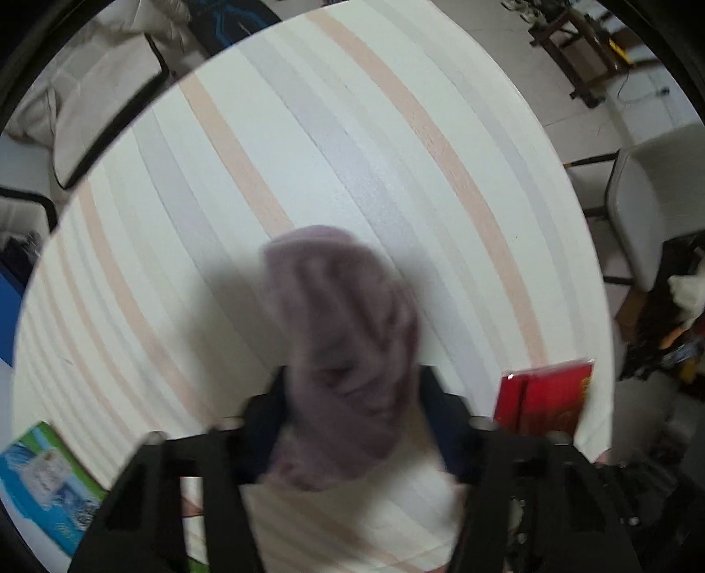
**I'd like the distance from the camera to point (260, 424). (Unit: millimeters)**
About 77 mm from the camera.

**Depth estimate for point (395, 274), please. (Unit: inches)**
It's about 4.6 in away.

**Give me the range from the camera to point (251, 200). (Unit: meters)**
Estimated at 0.107 m.

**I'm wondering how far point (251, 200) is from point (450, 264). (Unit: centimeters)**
It comes to 9.4 cm.

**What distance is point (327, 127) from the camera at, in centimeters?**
The camera is 10.4 cm from point (327, 127).

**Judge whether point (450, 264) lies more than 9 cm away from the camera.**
yes

